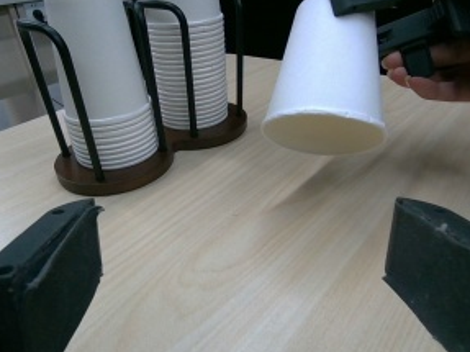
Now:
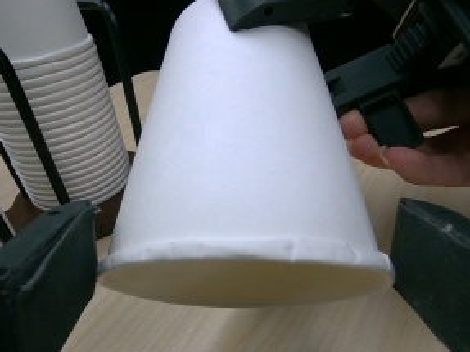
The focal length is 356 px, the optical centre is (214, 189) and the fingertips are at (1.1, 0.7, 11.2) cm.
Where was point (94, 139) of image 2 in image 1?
[215, 81]
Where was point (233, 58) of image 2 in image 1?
[334, 31]
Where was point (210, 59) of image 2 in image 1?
[322, 31]
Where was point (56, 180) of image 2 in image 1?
[192, 105]
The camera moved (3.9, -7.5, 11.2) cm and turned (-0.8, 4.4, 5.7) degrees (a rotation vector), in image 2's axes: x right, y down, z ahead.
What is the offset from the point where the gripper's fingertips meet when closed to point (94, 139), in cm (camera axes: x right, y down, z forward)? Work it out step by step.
Same point in image 1: (215, 81)
Lens distortion: small
Without the rotation = (215, 81) rotated by (0.8, -4.4, -5.7) degrees = (177, 77)
Parallax in x = 177 - 94 = 83 px
Pixels from centre = 177 - 214 = -37 px
Depth = (focal length * move right - pixels from centre * move ahead) / parallax = (356 * 3.9 - (-37) * 11.2) / 83 = (1388.4 - (-414.4)) / 83 = 1802.8 / 83 = 21.7 cm
Right of the camera = (x - centre x) * depth / focal length = (94 - 214) * 21.7 / 356 = -7.3 cm
Down from the camera = (y - centre y) * depth / focal length = (139 - 189) * 21.7 / 356 = -3.0 cm
From the fingertips = (right, down, depth) - fingertips = (-7.3, -3.0, 21.7) - (1.1, 0.7, 11.2) = (-8.4, -3.7, 10.5) cm
Would the fingertips close on that exact spot? no
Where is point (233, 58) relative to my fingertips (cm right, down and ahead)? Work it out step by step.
Same point in image 1: (334, 31)
Lens distortion: small
Without the rotation = (334, 31) rotated by (0.8, -4.4, -5.7) degrees = (289, 19)
Parallax in x = 289 - 233 = 56 px
Pixels from centre = 289 - 214 = 75 px
Depth = (focal length * move right - pixels from centre * move ahead) / parallax = (356 * 3.9 - 75 * 11.2) / 56 = (1388.4 - 840) / 56 = 548.4 / 56 = 9.8 cm
Right of the camera = (x - centre x) * depth / focal length = (233 - 214) * 9.8 / 356 = 0.5 cm
Down from the camera = (y - centre y) * depth / focal length = (58 - 189) * 9.8 / 356 = -3.6 cm
From the fingertips = (right, down, depth) - fingertips = (0.5, -3.6, 9.8) - (1.1, 0.7, 11.2) = (-0.6, -4.3, -1.4) cm
Would the fingertips close on that exact spot? no
